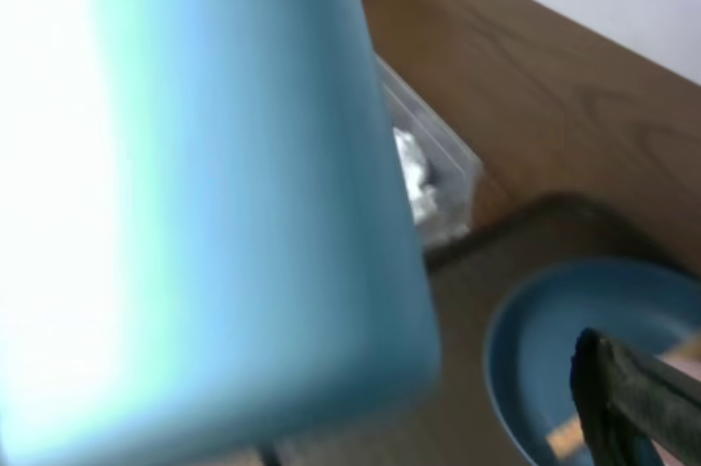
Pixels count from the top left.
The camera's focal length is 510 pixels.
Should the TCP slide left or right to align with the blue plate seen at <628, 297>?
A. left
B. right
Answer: B
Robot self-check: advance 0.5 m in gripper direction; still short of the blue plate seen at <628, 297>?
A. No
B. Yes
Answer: A
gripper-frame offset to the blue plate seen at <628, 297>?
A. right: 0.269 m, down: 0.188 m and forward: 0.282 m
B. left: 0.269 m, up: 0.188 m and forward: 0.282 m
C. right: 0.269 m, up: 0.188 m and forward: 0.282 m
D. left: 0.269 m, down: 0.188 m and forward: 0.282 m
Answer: A
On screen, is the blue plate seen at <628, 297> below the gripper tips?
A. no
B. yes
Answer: A
